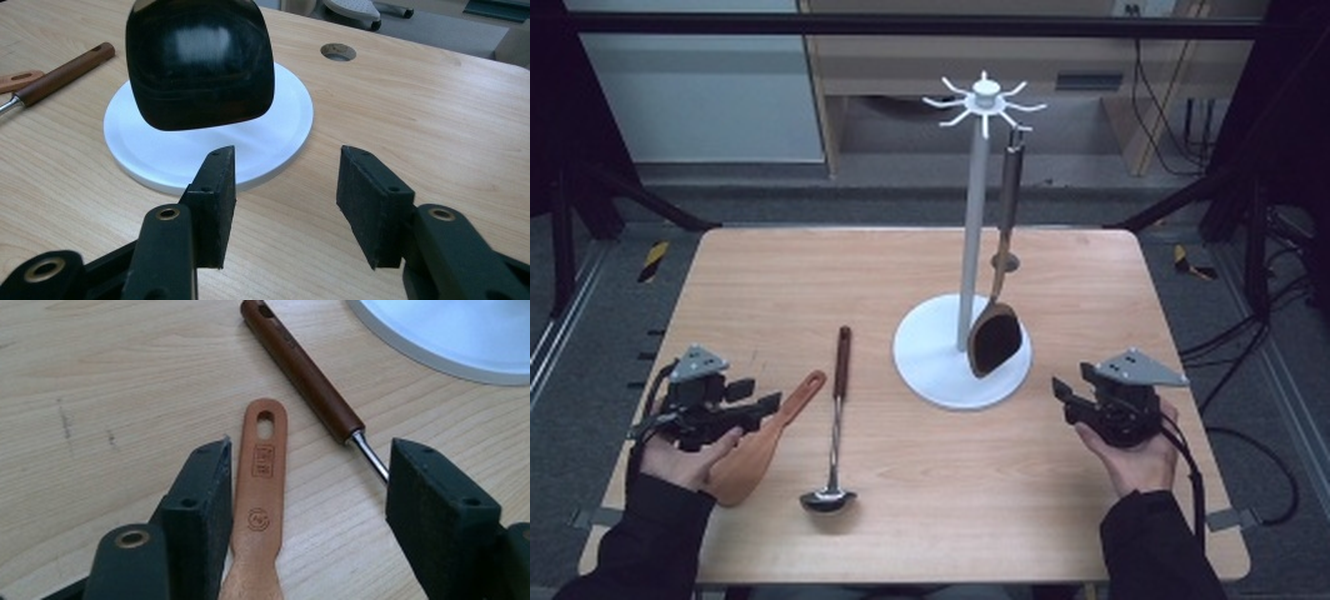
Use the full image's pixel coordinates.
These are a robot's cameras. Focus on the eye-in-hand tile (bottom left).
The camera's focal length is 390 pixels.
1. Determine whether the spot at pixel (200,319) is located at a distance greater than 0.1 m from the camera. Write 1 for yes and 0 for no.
1
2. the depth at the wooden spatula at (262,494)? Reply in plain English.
The wooden spatula at (262,494) is at a depth of 0.199 m.
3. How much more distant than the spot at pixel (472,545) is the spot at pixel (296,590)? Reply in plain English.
The distance from the camera to the spot at pixel (296,590) minus the distance to the spot at pixel (472,545) comes out to 0.113 m.
